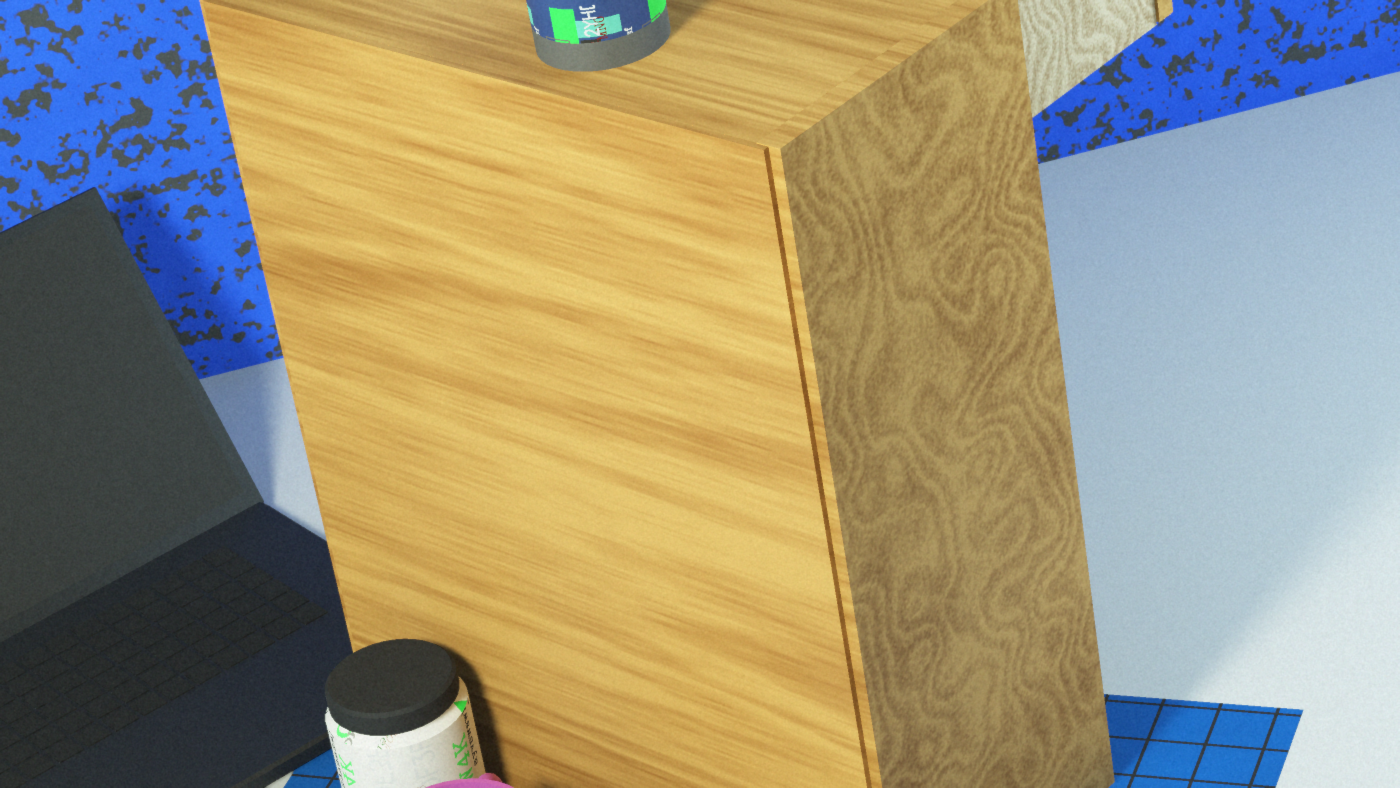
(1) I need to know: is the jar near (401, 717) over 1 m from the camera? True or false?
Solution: True
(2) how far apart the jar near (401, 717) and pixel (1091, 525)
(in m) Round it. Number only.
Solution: 0.5
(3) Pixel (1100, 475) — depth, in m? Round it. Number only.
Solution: 2.5
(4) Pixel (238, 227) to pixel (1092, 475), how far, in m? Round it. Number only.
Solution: 0.6
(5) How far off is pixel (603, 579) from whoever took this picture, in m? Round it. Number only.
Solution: 2.1
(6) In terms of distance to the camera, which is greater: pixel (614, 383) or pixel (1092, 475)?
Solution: pixel (1092, 475)
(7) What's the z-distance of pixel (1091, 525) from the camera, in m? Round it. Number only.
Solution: 2.5
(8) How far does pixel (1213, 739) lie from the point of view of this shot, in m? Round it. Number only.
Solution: 2.3
